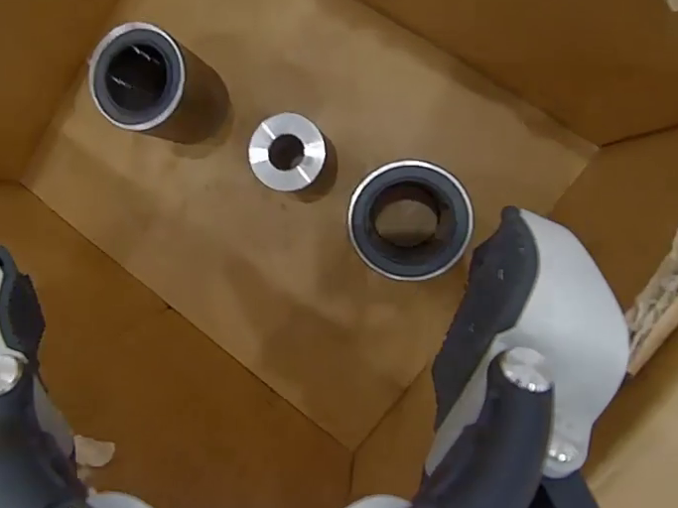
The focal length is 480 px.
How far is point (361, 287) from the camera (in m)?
0.273
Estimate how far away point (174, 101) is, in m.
0.223
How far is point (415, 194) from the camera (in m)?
0.214
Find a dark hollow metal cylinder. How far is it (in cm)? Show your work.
Position in the image: (171, 88)
Edges: (125, 129), (188, 50)
Apparent span = sqrt((188 - 125)^2 + (129 - 50)^2) = 101 px
Physical span ≈ 4.8 cm
Distance from the camera = focal length * physical span / apparent span = 480 * 4.8 / 101 = 22.8 cm
